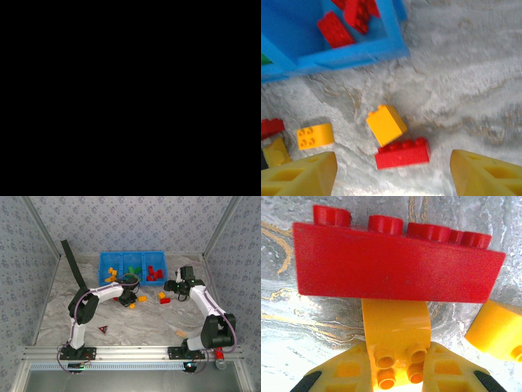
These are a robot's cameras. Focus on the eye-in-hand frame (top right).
Given the wrist camera frame, should the end effector be moved up or down to point directly at the blue bin seen at (354, 53)?
Up
How far ahead of the fingertips is the orange brick seen at (386, 125), measured along the gripper's pointing direction?
3.5 inches
left or right to line up w/ the blue bin seen at (354, 53)?
Left
fingertips—the studded yellow brick seen at (314, 136) distance?
7.3 inches
How far are the fingers' ends from the red brick seen at (403, 153)?
3.7 inches
What's the left-right separation from the fingertips to the orange brick seen at (386, 125)?
0.3 inches left
